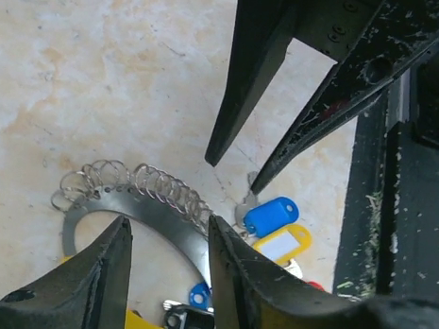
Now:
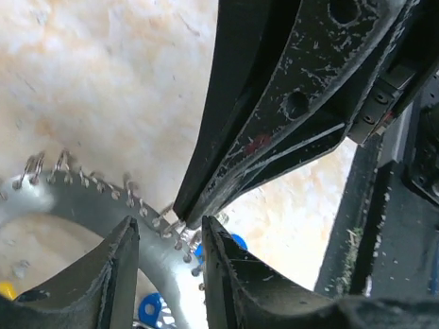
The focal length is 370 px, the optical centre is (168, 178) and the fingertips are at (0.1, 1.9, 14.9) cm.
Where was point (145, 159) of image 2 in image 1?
[156, 169]
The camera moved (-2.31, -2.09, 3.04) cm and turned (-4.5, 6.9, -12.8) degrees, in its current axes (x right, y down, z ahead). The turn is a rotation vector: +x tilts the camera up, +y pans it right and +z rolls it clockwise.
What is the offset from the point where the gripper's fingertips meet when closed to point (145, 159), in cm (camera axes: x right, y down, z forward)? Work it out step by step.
In image 1: (156, 169)
Lens distortion: small
Corrected for the turn = (156, 169) rotated by (4.5, -6.9, 12.8) degrees = (117, 132)
Shift in x = 117 - 145 = -28 px
Pixels from centre = 117 - 168 = -51 px
Depth = (focal length × move right - pixels from centre × move ahead) / shift = (370 × (-2.31) - (-51) × 3.04) / (-28) = (-854.7 - (-155.04)) / (-28) = -699.66 / (-28) = 25.0 cm
Right of the camera = (x - centre x) × depth / focal length = (145 - 168) × 25.0 / 370 = -1.6 cm
Down from the camera = (y - centre y) × depth / focal length = (159 - 178) × 25.0 / 370 = -1.3 cm
Offset = (right, down, depth) - fingertips = (-1.6, -1.3, 25.0) - (0.1, 1.9, 14.9) = (-1.7, -3.2, 10.1) cm
Would the fingertips close on that exact spot? no
